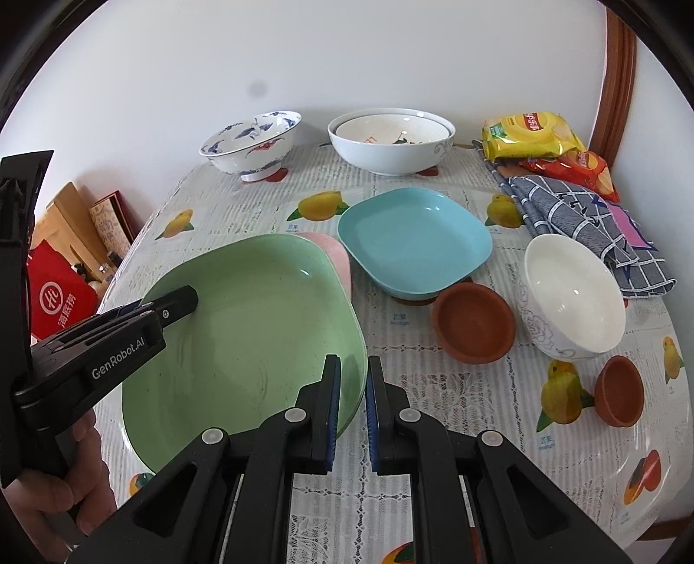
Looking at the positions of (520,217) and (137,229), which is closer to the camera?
(520,217)

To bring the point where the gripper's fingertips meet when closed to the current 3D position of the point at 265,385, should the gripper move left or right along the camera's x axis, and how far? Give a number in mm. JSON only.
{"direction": "left", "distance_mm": 51}

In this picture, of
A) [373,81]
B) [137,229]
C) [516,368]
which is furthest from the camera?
[137,229]

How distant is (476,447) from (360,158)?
353 millimetres

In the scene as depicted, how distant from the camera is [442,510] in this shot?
1.62 inches

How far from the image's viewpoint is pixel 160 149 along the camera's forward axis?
0.450 metres

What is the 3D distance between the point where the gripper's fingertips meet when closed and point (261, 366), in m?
0.059

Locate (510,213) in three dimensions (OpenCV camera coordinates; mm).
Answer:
(214, -111, 304)

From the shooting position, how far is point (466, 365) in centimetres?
20.4

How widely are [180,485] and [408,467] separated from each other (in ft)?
0.209

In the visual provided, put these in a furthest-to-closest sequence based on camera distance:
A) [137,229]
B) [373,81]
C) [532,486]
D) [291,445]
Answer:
[137,229], [373,81], [291,445], [532,486]

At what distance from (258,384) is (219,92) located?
0.555 m

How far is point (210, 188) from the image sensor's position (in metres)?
0.415

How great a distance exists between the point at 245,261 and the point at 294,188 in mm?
241

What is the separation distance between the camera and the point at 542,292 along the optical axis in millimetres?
213

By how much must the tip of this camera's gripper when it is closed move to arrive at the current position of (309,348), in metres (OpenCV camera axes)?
(-0.025, -0.008, 0.016)

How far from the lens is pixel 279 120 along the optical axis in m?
0.412

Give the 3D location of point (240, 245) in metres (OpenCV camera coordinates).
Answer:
(-0.076, -0.034, 0.170)

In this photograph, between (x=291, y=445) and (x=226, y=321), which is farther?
(x=226, y=321)

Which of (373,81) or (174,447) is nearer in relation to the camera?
(174,447)

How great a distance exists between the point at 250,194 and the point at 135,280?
0.224 metres

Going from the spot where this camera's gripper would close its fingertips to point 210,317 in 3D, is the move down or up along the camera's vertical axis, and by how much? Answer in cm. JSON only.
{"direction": "up", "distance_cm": 2.2}

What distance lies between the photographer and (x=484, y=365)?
20.2 centimetres

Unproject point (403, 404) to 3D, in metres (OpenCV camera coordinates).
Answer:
(0.017, 0.037, 0.084)

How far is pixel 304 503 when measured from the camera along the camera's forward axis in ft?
0.494

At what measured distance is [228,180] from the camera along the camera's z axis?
0.420 meters

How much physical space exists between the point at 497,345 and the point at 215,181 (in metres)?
0.514
